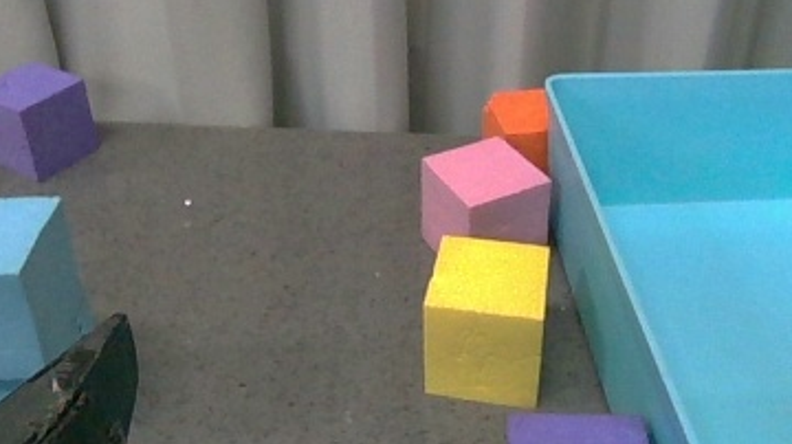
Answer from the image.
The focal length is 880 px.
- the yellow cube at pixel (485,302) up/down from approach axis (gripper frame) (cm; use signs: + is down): 21.8
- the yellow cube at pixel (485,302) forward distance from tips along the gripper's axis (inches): 10.3
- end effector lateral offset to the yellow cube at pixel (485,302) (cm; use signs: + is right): 3.0
